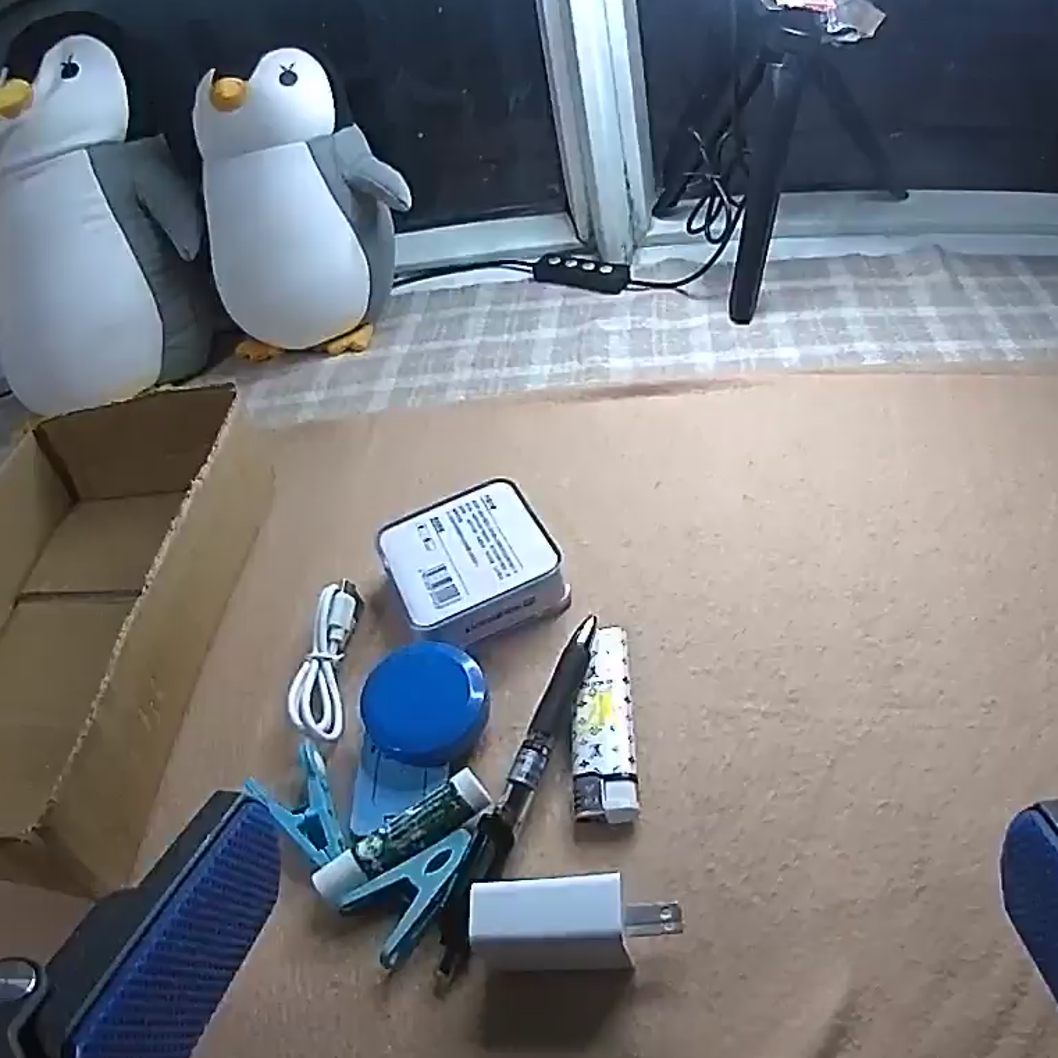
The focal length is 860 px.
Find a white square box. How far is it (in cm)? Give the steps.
Position in the image: (474, 556)
Edges: (392, 596), (552, 536)
Span in pixels = sqrt((552 - 392)^2 + (596 - 536)^2) = 171 px
Physical span ≈ 7.3 cm
Distance from the camera = focal length * physical span / span in pixels = 860 * 7.3 / 171 = 36.7 cm
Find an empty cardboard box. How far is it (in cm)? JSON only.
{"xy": [43, 647], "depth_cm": 37.9}
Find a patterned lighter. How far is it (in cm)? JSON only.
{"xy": [606, 730], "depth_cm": 31.1}
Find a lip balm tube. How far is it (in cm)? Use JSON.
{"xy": [405, 834], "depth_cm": 28.1}
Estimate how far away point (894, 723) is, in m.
0.313
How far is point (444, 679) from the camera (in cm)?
32.3
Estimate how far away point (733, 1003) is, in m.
0.248
